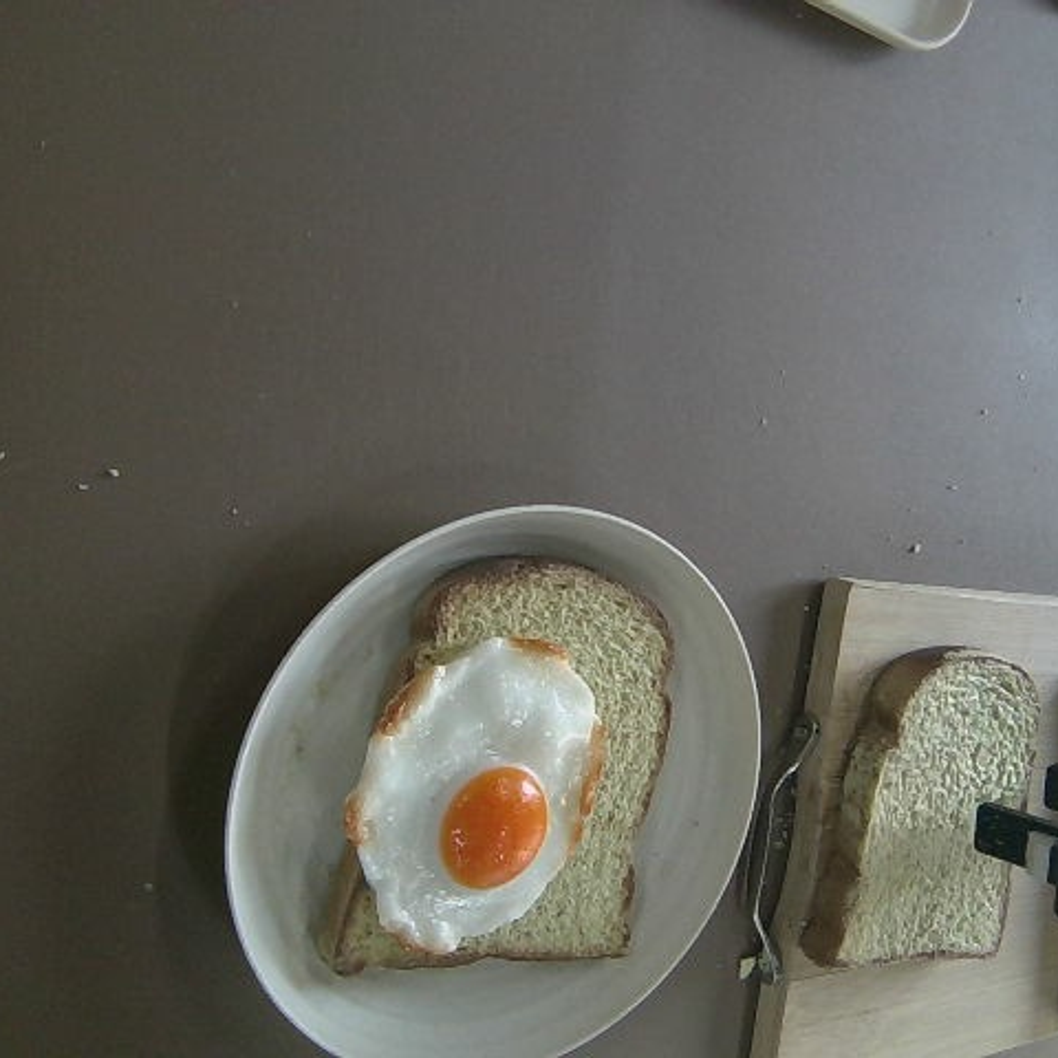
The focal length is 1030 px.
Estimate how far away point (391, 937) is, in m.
0.33
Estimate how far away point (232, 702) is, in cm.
31.5
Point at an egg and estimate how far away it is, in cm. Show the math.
Pixel: (470, 799)
Opposite edges: (357, 850), (600, 729)
Size in the image = √((600 − 357)² + (850 − 729)²) = 271 px
True size ≈ 8.8 cm
Depth = focal length × true size / size in the image = 1030 × 8.8 / 271 = 33.4 cm
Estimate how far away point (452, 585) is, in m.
0.33
